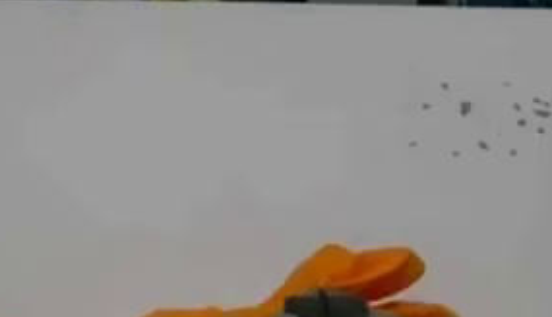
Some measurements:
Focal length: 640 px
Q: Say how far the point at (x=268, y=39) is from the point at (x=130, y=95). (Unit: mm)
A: 131 mm
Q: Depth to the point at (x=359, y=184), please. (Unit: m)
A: 0.425 m
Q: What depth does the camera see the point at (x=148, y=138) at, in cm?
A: 47.6 cm
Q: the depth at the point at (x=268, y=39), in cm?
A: 56.2 cm
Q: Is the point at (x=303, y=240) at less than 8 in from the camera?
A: no
